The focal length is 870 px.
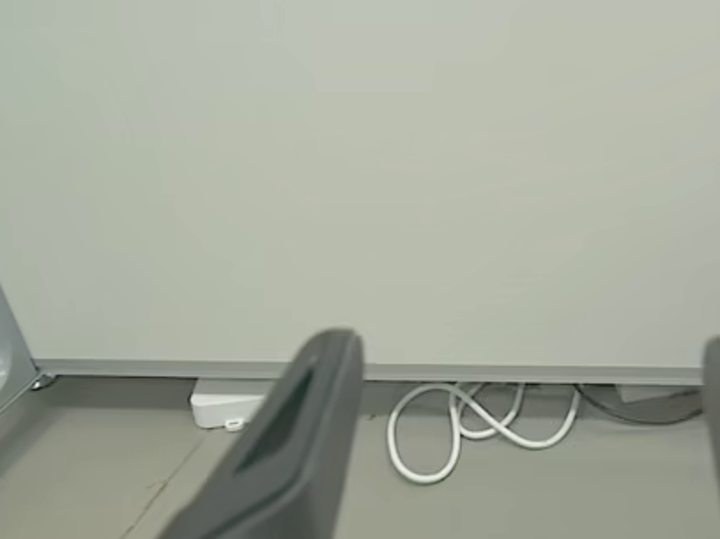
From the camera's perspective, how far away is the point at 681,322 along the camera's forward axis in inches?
30.29

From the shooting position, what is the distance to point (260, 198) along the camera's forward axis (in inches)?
33.35

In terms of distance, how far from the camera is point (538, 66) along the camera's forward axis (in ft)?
2.30

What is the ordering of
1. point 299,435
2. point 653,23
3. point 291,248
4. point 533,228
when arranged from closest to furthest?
point 299,435 → point 653,23 → point 533,228 → point 291,248

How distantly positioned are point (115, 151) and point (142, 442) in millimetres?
322

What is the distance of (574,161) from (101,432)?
0.61 metres

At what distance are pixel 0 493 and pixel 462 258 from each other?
0.54 metres

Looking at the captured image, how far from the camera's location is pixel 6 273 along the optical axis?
39.03 inches

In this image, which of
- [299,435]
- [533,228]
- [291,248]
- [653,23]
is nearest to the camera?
[299,435]

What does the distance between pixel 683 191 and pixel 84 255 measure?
1.962ft

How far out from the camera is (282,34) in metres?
0.76

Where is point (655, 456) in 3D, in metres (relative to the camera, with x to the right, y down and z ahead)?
(0.285, 0.184, 0.805)

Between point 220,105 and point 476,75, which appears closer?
point 476,75

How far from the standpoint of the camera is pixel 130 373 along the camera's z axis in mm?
1009

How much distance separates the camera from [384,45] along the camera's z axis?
73.7 cm

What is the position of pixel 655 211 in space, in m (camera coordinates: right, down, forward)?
(0.254, -0.052, 0.726)

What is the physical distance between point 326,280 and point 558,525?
0.32m

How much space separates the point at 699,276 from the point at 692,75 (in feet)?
0.61

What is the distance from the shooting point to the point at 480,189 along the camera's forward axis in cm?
77.2

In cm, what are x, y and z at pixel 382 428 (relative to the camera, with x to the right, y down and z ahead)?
(2.4, 17.1, 93.1)

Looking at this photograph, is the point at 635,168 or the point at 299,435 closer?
the point at 299,435

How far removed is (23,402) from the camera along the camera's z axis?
111.4 cm

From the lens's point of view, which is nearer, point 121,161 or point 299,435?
point 299,435
